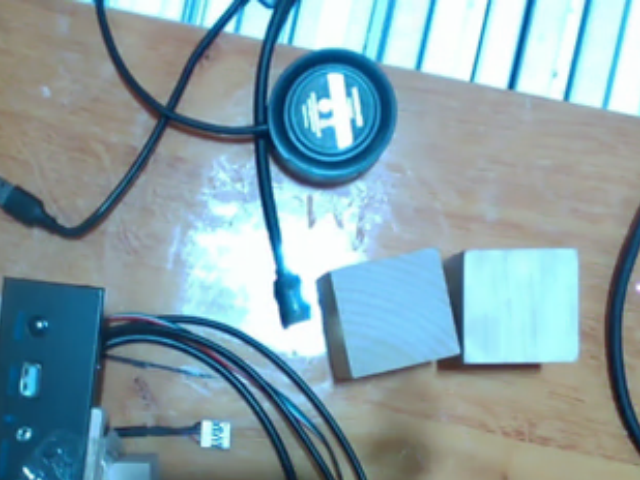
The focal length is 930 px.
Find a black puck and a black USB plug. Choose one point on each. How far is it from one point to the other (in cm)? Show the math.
Black puck: at (334, 100), depth ≈ 43.5 cm
Black USB plug: at (7, 195), depth ≈ 45.4 cm
Offset in the image plane ≈ 16.1 cm
Depth offset = 45.4 - 43.5 = 1.9 cm
Distance = √(offset in the image plane² + depth offset²) = √(16.1² + 1.9²) = 16.2 cm
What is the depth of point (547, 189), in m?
0.455
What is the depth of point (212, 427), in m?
0.455
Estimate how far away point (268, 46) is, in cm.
45.0
